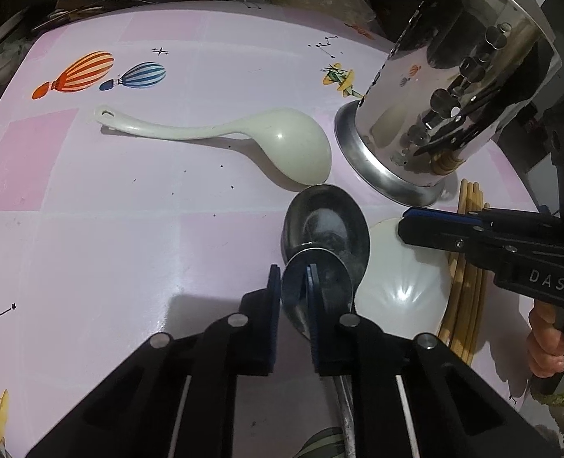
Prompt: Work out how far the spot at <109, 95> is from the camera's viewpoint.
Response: 15.4 cm

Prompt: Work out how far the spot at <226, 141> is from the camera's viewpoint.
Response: 16.4 cm

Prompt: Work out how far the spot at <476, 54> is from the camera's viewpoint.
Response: 8.0 cm

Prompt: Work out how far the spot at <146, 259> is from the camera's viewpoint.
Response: 12.0 cm

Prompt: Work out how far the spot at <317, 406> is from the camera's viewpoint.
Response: 10.8 cm

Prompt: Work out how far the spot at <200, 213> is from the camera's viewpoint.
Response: 13.9 cm

